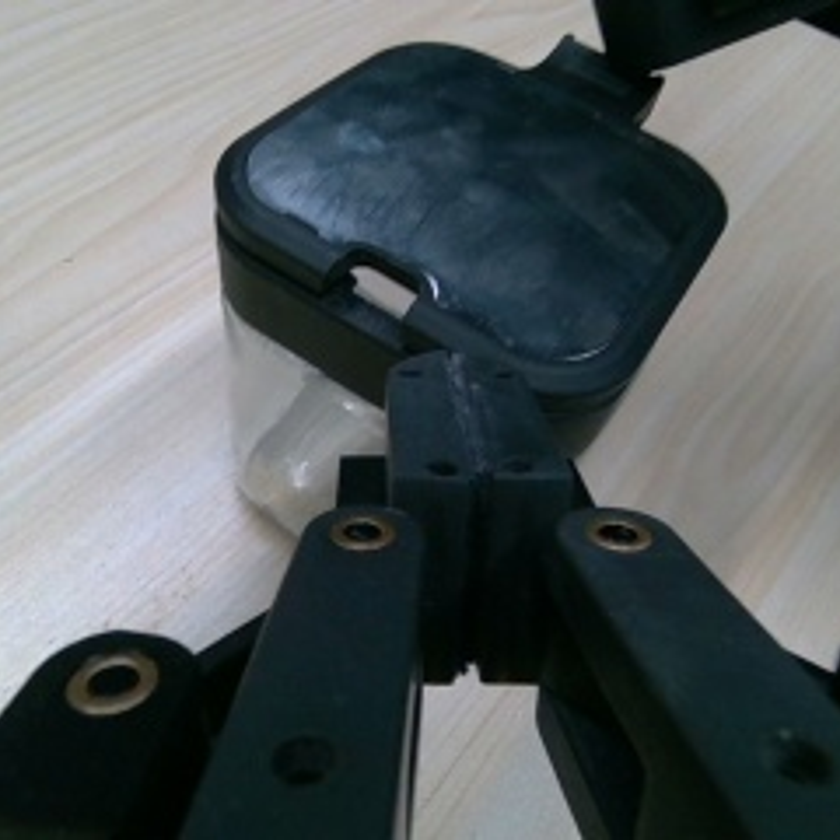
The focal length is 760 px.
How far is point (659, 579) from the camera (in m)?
0.067
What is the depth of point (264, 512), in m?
0.181
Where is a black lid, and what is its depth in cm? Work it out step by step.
Pixel: (456, 169)
Edge pixels: (222, 227), (722, 227)
Apparent size = 722 - 222 = 500 px
Physical size ≈ 8.3 cm
Depth = focal length · physical size / apparent size = 760 · 8.3 / 500 = 12.6 cm
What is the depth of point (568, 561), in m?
0.071
